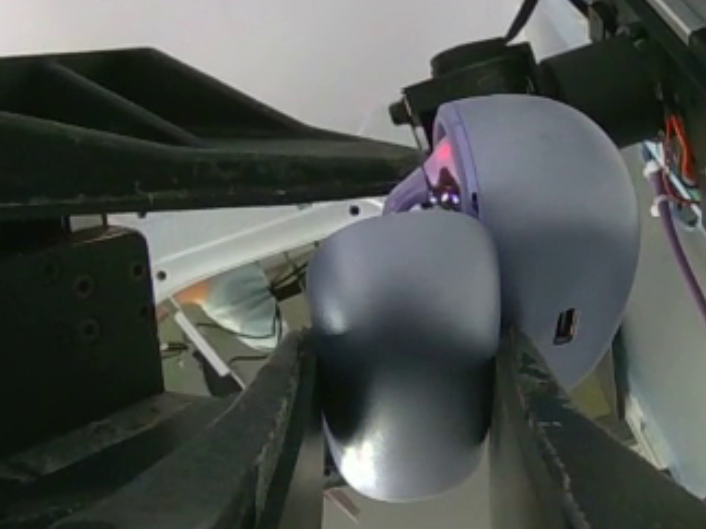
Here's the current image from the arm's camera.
[request] Q: distance between the surface at (267, 348) and the surface at (158, 103)?
a. 78 cm
b. 156 cm
[reply] a
[request] I'm wondering how far the surface at (556, 490) is from the surface at (333, 302).
a. 8 cm
b. 5 cm
[reply] b
[request] What depth does the camera see the surface at (534, 191) at?
a. 8 cm
b. 13 cm
[reply] b
[request] what is distance of the surface at (556, 490) to the camera
a. 23 cm
b. 39 cm
c. 14 cm
d. 8 cm
[reply] d
[request] Estimate the camera's range to the surface at (333, 302).
a. 23 cm
b. 42 cm
c. 12 cm
d. 7 cm
[reply] c
[request] Depth-wise, how much farther is the surface at (267, 348) than the surface at (304, 377)?
a. 85 cm
b. 185 cm
[reply] a
